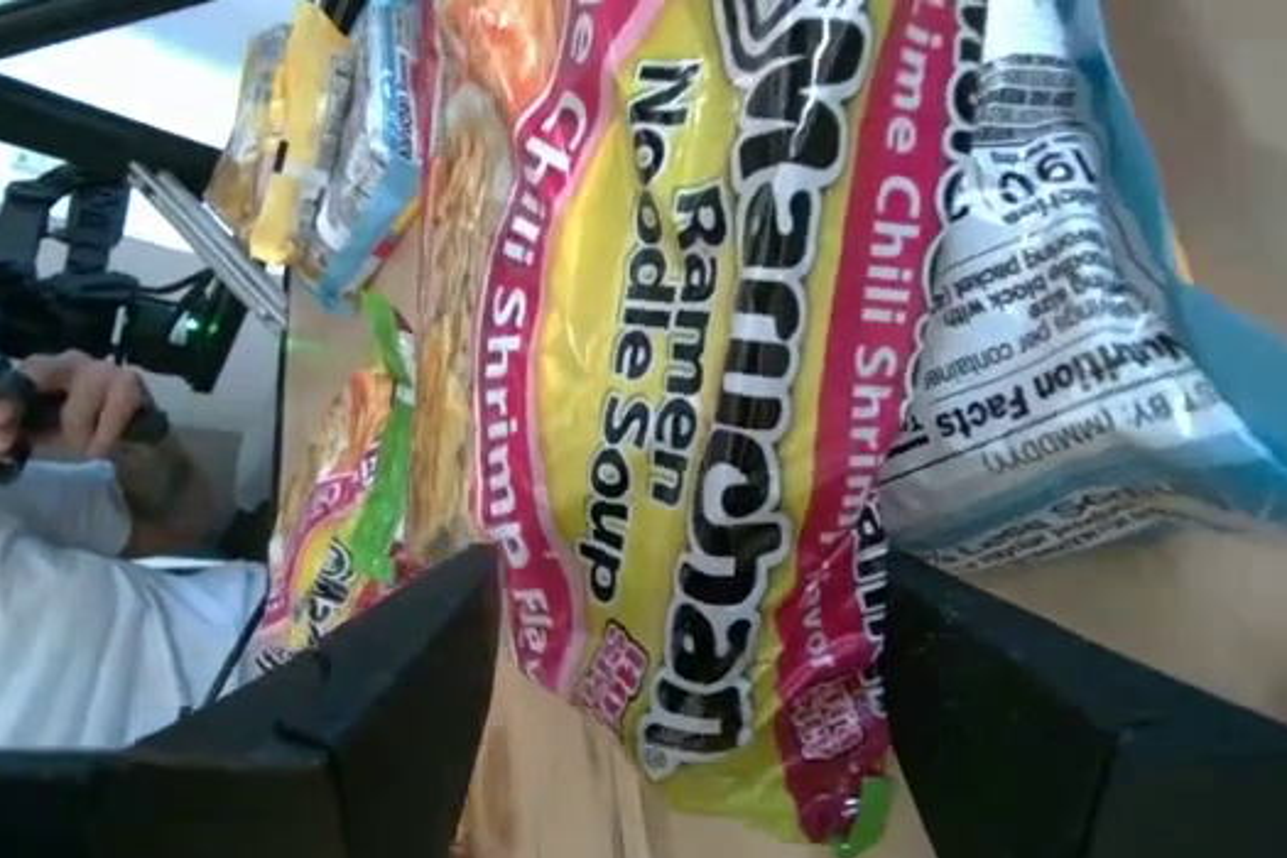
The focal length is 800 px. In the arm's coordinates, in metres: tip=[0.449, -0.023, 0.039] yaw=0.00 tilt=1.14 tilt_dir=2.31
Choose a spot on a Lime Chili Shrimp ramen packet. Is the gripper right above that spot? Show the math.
Lime Chili Shrimp ramen packet: at (709, 420)
Where the gripper would land: (678, 576)
Error right in the picture: about 0.028 m
Error up in the picture: about 0.009 m
Picture right, in the arm's axes = (cos(yaw), sin(yaw)) = (cos(0.00), sin(0.00)) = (1.000, 0.000)
Picture up, in the arm's axes = (-sin(yaw), cos(yaw)) = (0.000, 1.000)
Move = error right * picture right + error up * picture up = 0.028 * (1.000, 0.000) + 0.009 * (0.000, 1.000) = (0.028, 0.009) m
Target = tip + move = (0.449, -0.023) + (0.028, 0.009) = (0.477, -0.014) m
Distance to move = sqrt(0.028^2 + 0.009^2) = 0.029 m
Lined up (within 0.02 m)? 0.029 >= 0.02, so no
